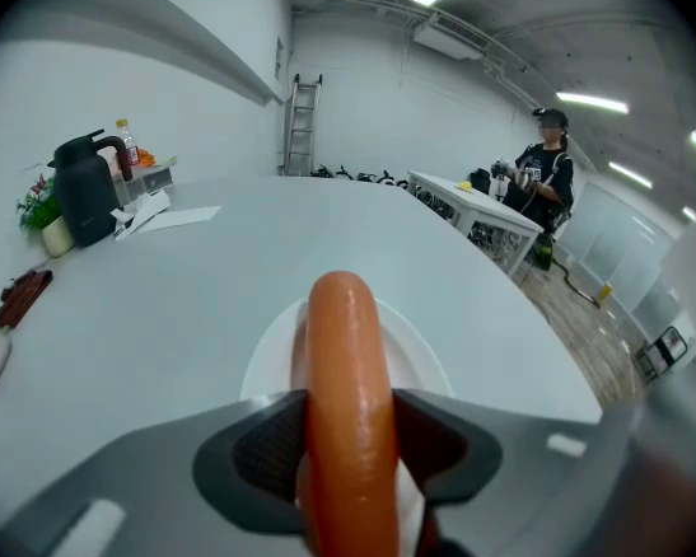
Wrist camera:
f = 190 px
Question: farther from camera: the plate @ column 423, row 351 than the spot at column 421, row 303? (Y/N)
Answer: N

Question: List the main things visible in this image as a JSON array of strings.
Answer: ["sausage", "gripper", "plate", "white table", "dark jug", "potted plant", "bottle with a yellow cap", "white paper", "ladder", "second table", "person in a black cap", "ceiling lights"]

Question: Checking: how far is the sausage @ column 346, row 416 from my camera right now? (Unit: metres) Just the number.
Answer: 0.068

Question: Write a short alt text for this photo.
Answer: A gripper holds a sausage above a pale plate on a white table, with a person standing in the background.

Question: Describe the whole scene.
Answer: In a bright room with pale walls, a gripper holds a sausage over a plate on a large white table. A dark jug, a potted plant and some white paper sit along the left side. In the background, a ladder leans near the wall and a person in dark clothes and a cap stands by another table on the right.

